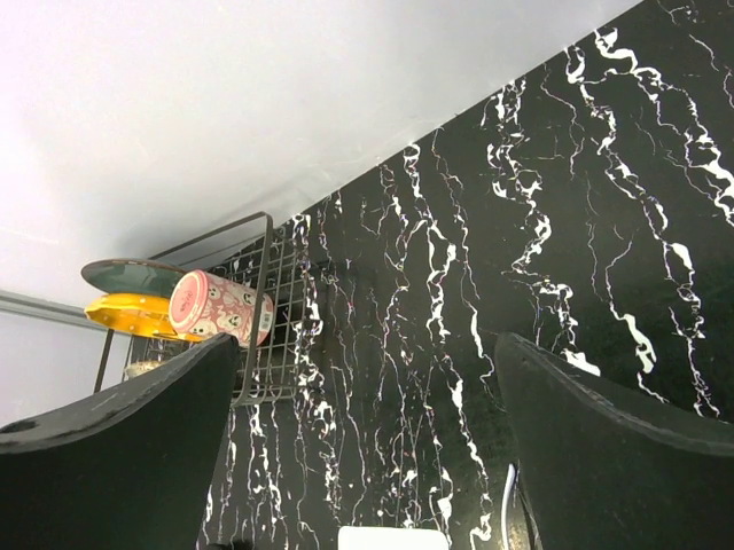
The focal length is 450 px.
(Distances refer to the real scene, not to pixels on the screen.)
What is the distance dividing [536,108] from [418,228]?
0.195 metres

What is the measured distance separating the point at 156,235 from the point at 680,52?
733mm

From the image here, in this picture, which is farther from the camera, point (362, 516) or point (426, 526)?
point (362, 516)

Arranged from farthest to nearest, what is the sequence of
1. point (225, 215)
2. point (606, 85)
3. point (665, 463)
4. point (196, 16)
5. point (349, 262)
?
point (225, 215)
point (349, 262)
point (606, 85)
point (196, 16)
point (665, 463)

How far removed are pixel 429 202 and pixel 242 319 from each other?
297 millimetres

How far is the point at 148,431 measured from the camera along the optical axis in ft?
0.288

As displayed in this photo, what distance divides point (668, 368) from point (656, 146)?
210 millimetres

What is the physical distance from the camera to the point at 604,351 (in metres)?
0.397

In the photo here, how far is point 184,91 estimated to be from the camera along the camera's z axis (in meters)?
0.495

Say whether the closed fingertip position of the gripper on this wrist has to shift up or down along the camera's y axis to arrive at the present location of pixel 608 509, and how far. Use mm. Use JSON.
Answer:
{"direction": "down", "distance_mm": 22}

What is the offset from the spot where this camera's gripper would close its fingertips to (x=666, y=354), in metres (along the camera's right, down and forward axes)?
(0.246, 0.042, 0.218)

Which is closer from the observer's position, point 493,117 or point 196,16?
point 196,16

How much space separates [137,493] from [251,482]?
0.594m

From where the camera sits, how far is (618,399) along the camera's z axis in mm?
87

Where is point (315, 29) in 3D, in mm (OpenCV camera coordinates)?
(-57, -255, 453)

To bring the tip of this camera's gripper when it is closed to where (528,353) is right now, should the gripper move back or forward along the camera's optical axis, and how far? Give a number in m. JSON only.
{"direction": "back", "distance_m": 0.029}

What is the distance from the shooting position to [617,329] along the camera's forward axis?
1.299 ft

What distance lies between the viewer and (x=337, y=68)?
498 millimetres

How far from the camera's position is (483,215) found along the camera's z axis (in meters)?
0.516

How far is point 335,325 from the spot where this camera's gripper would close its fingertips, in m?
0.461

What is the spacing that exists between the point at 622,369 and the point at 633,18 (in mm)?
374

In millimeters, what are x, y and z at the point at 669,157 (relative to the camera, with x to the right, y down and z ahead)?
(276, -114, 412)

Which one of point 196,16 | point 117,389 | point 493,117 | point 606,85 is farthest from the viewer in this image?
point 493,117

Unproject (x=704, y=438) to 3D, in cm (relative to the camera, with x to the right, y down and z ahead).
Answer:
(4.7, 2.3, 6.3)

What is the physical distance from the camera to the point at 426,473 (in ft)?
1.526

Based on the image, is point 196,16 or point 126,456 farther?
point 196,16

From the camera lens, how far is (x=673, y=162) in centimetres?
40.8
